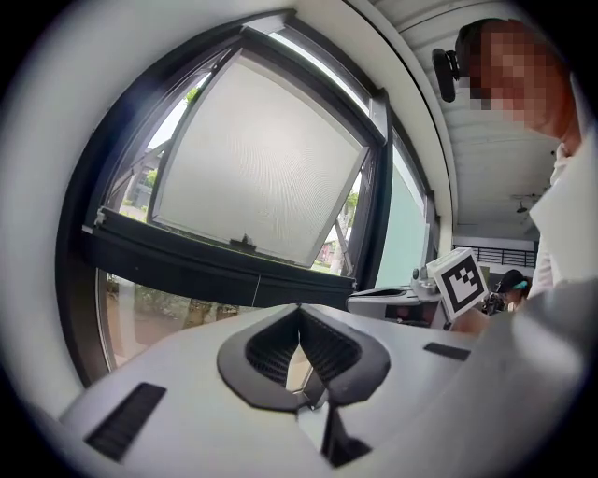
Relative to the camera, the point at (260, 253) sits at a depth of 0.649 m.
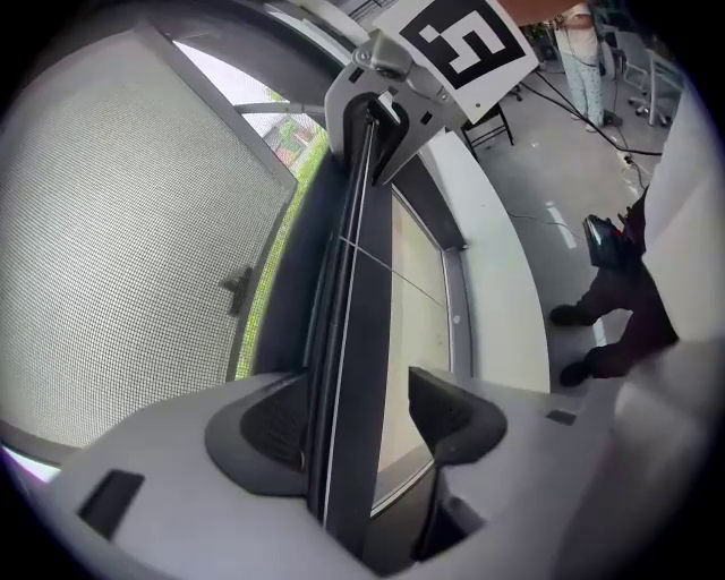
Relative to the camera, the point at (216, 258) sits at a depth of 0.310 m.
